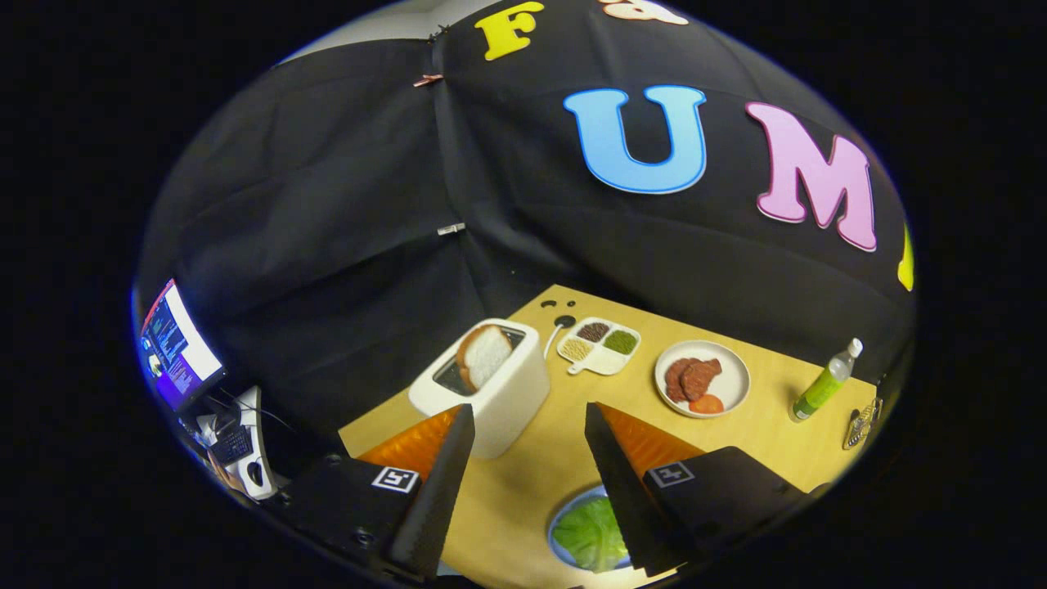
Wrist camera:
The estimated width of the small divided dish at (598,346) is 18 cm.
Seen from the camera, the blue plate lies at a depth of 28 cm.
Of the small divided dish at (598,346) and the white toaster, the more remote from the camera is the small divided dish.
